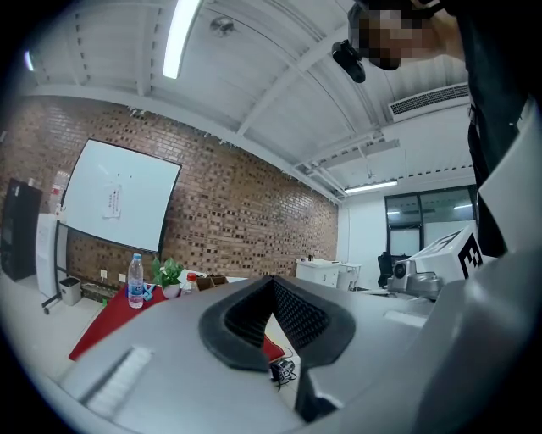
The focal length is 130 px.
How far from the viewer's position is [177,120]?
52.08 inches

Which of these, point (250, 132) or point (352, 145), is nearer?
point (352, 145)

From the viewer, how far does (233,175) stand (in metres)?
1.819

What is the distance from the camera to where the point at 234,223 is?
69.83 inches

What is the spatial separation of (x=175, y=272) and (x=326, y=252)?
11.164 ft

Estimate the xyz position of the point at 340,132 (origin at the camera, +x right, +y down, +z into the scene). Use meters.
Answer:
(1.169, -1.385, 1.786)

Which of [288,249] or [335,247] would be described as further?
[335,247]

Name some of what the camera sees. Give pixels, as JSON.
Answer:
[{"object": "blue-capped bottle", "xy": [135, 282]}]

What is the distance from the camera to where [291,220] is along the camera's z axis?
248.2 cm

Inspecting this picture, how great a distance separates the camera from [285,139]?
214.3 centimetres

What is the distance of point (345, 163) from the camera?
2276mm

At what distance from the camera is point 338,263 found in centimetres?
274.5

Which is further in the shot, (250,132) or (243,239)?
(250,132)

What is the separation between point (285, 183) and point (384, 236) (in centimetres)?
311.3

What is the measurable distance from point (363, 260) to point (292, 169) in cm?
313.8

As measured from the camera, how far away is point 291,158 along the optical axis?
2.631 meters

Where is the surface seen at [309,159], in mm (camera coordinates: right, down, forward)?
(732, -1037, 2252)

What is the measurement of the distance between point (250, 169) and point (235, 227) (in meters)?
0.975
